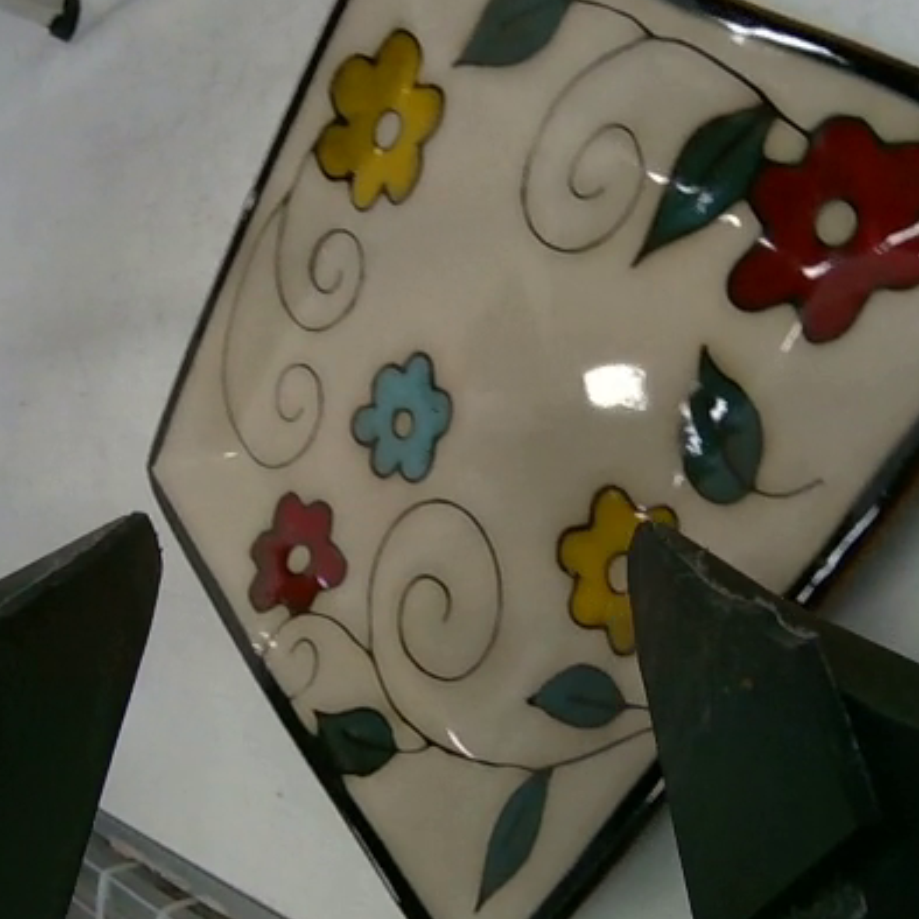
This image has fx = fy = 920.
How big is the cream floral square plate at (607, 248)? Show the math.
True span: about 21.3 cm
Opposite edges: (269, 694), (780, 19)
Span in the image = sqrt((780 - 269)^2 + (694 - 19)^2) = 847 px
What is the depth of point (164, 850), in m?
0.342
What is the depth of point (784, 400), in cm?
17.2
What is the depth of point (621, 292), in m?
0.203
